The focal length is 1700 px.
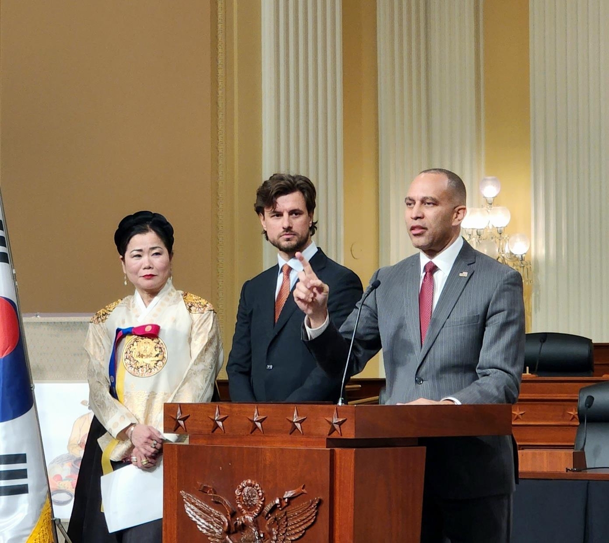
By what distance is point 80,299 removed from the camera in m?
10.2

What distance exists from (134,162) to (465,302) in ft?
21.3

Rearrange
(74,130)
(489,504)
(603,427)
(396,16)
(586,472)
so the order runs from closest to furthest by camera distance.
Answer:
(489,504) → (586,472) → (603,427) → (74,130) → (396,16)

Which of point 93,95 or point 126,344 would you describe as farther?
point 93,95

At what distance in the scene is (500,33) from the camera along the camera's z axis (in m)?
16.1

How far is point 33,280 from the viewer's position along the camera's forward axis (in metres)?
10.1

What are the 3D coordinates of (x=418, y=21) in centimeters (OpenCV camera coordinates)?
(105, -229, 1554)

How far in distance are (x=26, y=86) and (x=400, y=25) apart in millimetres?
5586

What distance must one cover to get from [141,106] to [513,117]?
625cm

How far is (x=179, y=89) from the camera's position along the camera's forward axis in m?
10.6

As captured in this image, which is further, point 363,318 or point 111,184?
point 111,184

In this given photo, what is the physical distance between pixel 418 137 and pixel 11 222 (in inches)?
230

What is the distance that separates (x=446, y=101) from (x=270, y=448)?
495 inches

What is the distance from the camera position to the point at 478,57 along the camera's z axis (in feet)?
52.2

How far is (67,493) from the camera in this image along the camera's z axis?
6620 mm

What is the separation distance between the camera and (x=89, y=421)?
6.68m

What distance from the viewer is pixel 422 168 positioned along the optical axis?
1521 cm

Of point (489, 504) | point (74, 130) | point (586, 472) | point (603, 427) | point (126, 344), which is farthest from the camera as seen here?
point (74, 130)

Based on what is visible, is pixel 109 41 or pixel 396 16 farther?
pixel 396 16

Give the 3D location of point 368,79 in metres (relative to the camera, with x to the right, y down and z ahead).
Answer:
(0.56, -1.68, 14.81)

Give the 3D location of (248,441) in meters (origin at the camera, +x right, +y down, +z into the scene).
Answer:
(-0.11, 0.34, 3.37)

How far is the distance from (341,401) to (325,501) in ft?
1.19

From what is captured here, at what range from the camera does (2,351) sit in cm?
400
